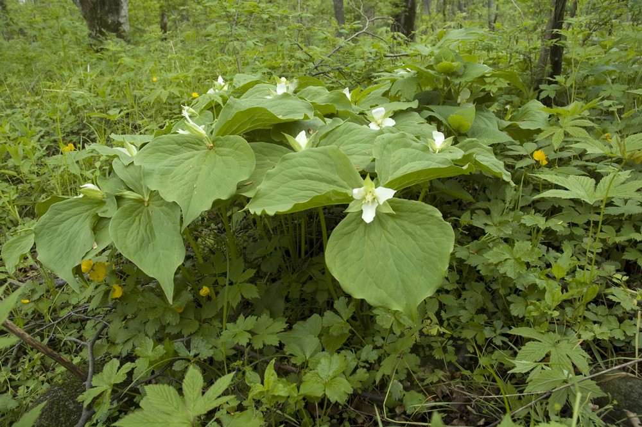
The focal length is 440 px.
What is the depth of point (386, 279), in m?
0.434
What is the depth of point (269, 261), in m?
0.665
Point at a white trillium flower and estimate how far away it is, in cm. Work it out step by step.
Pixel: (372, 199)
Endpoints: (366, 223), (373, 183)
Apparent size = sqrt((373 - 366)^2 + (223 - 183)^2) = 41 px
Physical size: about 4.1 cm
Distance = focal length * physical size / apparent size = 440 * 4.1 / 41 = 44.0 cm
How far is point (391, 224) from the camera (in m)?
0.462
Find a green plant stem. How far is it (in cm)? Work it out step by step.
Pixel: (324, 247)
Endpoints: (320, 207), (335, 300)
Apparent size = sqrt((335 - 320)^2 + (300 - 207)^2) = 94 px
Physical size: about 12.6 cm
Distance = focal length * physical size / apparent size = 440 * 12.6 / 94 = 59.0 cm
